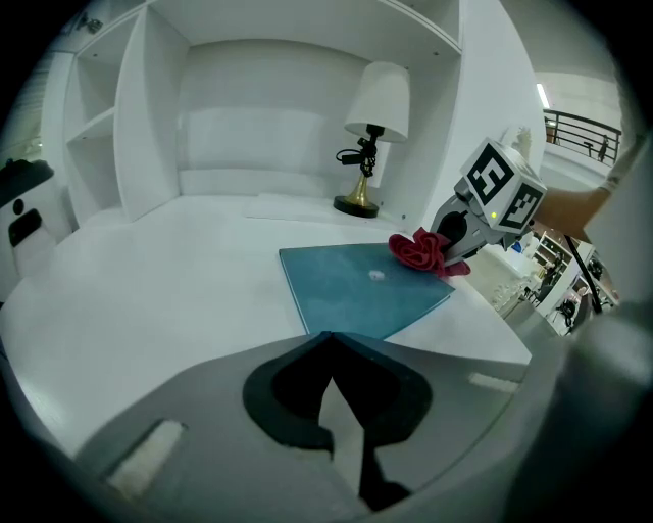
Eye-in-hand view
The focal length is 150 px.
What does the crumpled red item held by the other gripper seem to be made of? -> Fabric
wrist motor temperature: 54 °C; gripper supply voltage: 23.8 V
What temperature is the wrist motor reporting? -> The wrist motor is reporting 54 °C.
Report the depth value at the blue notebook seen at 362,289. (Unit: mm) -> 165
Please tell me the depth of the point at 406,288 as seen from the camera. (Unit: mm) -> 179
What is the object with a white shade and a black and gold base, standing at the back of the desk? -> It is a table lamp.
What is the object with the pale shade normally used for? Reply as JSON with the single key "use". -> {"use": "lighting up a space"}
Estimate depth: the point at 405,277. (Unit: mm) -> 200
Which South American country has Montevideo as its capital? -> Montevideo is the capital of Uruguay.
